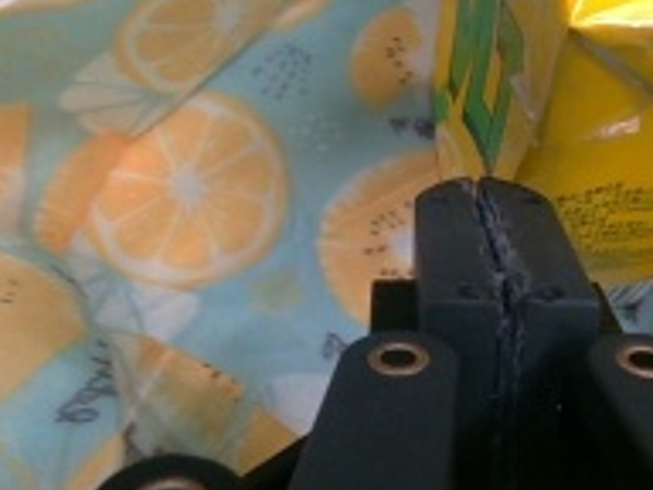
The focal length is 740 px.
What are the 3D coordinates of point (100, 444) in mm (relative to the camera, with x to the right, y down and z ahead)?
(-31, 28, 111)

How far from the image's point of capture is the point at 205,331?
16.9 centimetres

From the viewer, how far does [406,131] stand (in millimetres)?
180

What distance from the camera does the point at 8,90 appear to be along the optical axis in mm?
150

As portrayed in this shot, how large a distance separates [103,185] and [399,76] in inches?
3.01

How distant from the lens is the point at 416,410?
6.5cm

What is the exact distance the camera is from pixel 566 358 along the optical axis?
0.076 metres

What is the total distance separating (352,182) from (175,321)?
5.1cm

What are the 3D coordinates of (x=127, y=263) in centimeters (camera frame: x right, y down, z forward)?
(-4.5, 0.4, 17.5)

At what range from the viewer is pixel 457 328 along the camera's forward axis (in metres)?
0.077

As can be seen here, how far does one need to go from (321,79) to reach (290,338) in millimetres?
66

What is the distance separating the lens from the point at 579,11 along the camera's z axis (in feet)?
0.228

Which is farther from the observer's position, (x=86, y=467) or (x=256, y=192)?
(x=256, y=192)

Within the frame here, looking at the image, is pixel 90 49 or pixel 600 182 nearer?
pixel 600 182

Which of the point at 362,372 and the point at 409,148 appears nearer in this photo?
the point at 362,372

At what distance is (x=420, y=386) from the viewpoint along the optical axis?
67 mm

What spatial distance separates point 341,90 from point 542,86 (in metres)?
0.107
